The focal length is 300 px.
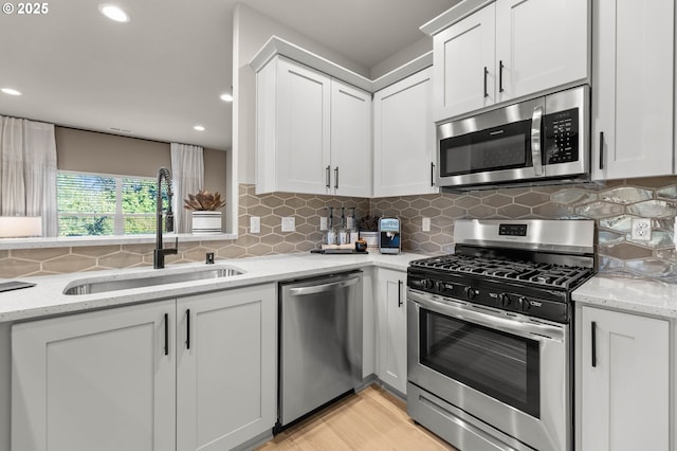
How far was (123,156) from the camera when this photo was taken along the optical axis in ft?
19.2

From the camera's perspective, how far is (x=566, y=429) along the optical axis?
1.19 m

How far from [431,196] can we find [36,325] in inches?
94.2

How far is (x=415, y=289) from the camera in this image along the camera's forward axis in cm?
173

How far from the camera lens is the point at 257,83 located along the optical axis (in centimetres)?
220

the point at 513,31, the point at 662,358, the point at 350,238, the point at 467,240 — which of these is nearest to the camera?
the point at 662,358

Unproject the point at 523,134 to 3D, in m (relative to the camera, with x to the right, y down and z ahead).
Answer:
(0.98, -0.48, 1.57)

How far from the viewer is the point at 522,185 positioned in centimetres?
177

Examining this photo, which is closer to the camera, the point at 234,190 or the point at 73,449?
the point at 73,449

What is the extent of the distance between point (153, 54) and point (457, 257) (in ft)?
10.9

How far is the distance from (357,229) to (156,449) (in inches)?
78.5

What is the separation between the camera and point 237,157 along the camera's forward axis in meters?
2.16

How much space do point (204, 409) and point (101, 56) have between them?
3410mm

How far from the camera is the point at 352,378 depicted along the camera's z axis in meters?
1.97

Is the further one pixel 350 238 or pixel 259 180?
pixel 350 238

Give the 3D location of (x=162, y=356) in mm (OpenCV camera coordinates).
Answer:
(-745, 552, 1256)

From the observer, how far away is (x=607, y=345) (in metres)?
1.13

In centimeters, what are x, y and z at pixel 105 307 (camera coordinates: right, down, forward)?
(-90, 32, 114)

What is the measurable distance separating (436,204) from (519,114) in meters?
0.97

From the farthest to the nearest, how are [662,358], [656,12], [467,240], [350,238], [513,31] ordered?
[350,238]
[467,240]
[513,31]
[656,12]
[662,358]

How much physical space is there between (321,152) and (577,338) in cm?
181

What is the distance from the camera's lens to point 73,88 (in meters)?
3.66

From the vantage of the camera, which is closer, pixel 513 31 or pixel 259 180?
pixel 513 31
